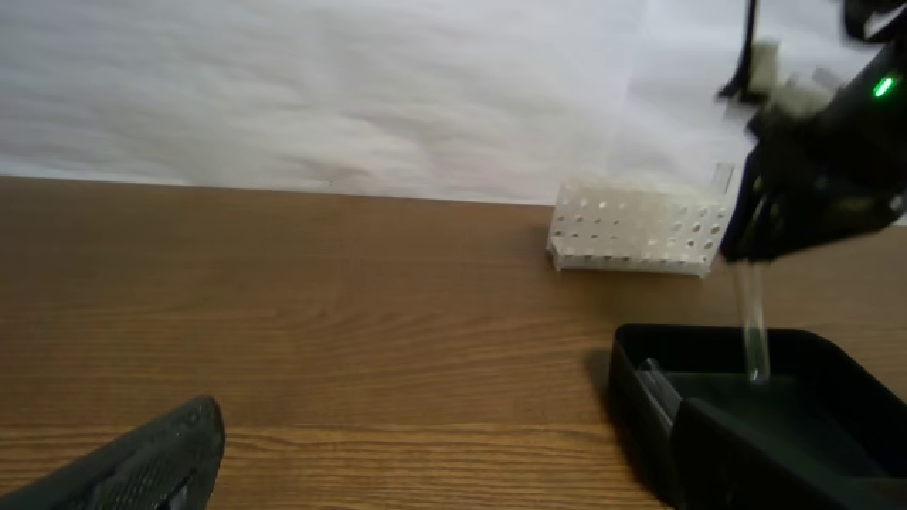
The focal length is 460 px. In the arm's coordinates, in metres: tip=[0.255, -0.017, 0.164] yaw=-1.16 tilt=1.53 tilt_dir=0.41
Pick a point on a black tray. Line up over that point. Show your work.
Black tray: pixel (792, 427)
Going straight down, the gripper lands: below the picture
Offset right in the picture ~ 0.268 m
Offset up in the picture ~ 0.172 m
Picture right, in the arm's axes = (cos(yaw), sin(yaw)) = (cos(-1.16), sin(-1.16)) = (0.399, -0.917)
Picture up, in the arm's axes = (-sin(yaw), cos(yaw)) = (0.917, 0.399)
Move = offset right * picture right + offset up * picture up = 0.268 * (0.399, -0.917) + 0.172 * (0.917, 0.399) = (0.265, -0.177) m
New position = tip + move = (0.255, -0.017) + (0.265, -0.177) = (0.520, -0.194) m
Distance to move = sqrt(0.265**2 + (-0.177)**2) = 0.319 m
Lined up before moving (within 0.02 m)? 0.319 >= 0.02, so no
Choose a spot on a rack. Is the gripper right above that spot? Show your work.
Rack: pixel (638, 227)
Going straight down, the gripper lands: below the picture
Offset right in the picture ~ 0.206 m
Offset up in the picture ~ 0.379 m
Picture right, in the arm's axes = (cos(yaw), sin(yaw)) = (cos(-1.16), sin(-1.16)) = (0.399, -0.917)
Picture up, in the arm's axes = (-sin(yaw), cos(yaw)) = (0.917, 0.399)
Move = offset right * picture right + offset up * picture up = 0.206 * (0.399, -0.917) + 0.379 * (0.917, 0.399) = (0.430, -0.038) m
New position = tip + move = (0.255, -0.017) + (0.430, -0.038) = (0.685, -0.055) m
Distance to move = sqrt(0.430**2 + (-0.038)**2) = 0.432 m
Lined up (within 0.02 m)? 0.432 >= 0.02, so no
